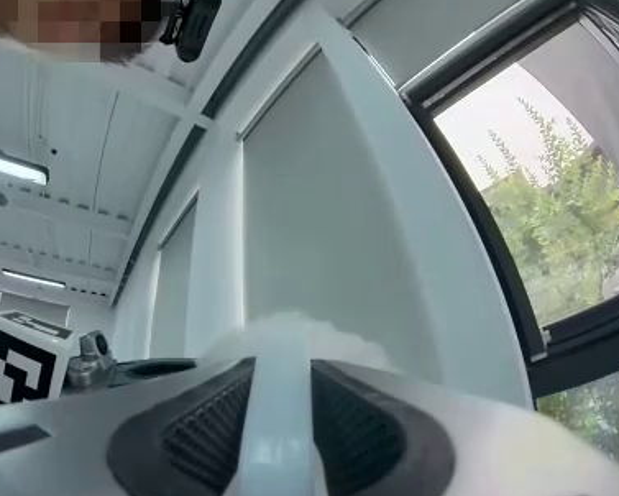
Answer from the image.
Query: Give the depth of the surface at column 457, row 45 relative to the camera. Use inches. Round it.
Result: Roughly 20 inches from the viewpoint.
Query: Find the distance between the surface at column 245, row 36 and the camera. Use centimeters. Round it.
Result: 95 centimeters.
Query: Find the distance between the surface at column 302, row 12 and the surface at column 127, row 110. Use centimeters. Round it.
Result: They're about 126 centimeters apart.
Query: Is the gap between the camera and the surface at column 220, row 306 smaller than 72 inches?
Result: yep
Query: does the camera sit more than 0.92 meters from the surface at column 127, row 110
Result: yep
